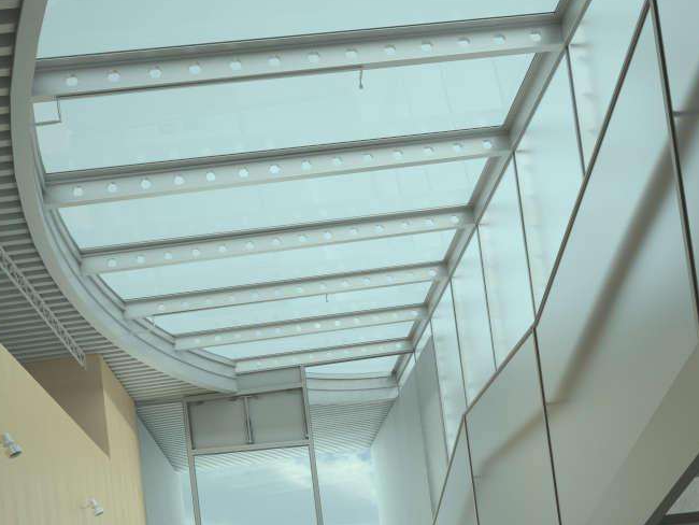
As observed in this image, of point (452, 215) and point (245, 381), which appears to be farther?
point (245, 381)

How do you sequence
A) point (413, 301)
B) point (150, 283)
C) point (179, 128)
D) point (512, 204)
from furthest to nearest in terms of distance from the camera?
point (413, 301)
point (150, 283)
point (512, 204)
point (179, 128)

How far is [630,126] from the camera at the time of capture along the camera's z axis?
2968 mm

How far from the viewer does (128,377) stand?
14003 millimetres

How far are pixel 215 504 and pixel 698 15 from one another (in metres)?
13.4

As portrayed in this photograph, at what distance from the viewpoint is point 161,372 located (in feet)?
46.2

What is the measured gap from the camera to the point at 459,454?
18.2 ft

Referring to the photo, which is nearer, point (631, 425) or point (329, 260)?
point (631, 425)

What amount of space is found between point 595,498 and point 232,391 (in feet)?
41.4

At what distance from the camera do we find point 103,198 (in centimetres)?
924

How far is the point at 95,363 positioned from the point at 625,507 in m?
10.6

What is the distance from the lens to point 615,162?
3.08m

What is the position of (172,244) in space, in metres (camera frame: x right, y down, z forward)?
(-1.95, -0.14, 10.97)

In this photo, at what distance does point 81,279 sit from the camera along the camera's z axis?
10.7 meters

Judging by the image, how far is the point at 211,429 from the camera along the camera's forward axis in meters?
15.4

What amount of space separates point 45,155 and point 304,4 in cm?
279

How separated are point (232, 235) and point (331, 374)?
533 centimetres

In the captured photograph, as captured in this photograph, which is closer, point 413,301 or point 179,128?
point 179,128

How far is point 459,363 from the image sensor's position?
12.6m

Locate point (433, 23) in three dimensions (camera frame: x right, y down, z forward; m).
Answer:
(0.68, -1.75, 8.07)

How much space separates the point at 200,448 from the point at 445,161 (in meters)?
7.57

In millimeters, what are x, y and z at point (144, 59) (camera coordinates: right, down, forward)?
(-1502, -1397, 7821)

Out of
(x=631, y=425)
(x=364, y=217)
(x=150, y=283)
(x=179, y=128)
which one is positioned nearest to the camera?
(x=631, y=425)
